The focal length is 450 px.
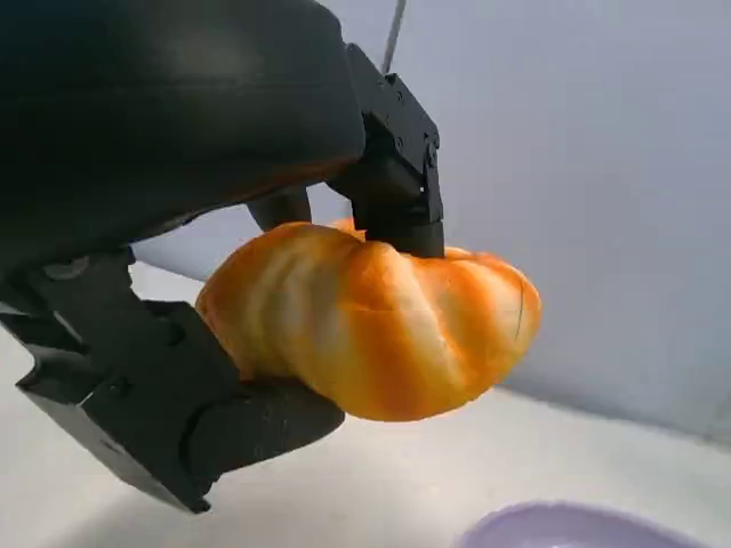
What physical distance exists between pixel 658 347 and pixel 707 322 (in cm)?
4.5

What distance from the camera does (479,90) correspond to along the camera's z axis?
404mm

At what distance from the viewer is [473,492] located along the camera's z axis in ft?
0.878

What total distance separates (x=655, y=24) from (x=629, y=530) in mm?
370

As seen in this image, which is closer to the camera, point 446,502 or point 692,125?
point 446,502

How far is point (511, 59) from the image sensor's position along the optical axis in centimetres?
39.1

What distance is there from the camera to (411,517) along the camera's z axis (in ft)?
0.766

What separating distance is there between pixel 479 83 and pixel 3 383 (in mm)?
416

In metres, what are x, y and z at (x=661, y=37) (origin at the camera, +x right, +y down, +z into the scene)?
(0.233, -0.193, 0.357)

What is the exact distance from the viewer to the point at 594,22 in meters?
0.367

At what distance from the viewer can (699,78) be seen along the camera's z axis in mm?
355

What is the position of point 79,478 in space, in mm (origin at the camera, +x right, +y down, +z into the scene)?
(-134, 94, 204)

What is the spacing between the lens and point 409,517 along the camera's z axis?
0.764 ft

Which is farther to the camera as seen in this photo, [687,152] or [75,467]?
[687,152]

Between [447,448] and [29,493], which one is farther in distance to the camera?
[447,448]

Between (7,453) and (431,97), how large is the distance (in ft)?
1.297

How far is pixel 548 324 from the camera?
1.427 ft
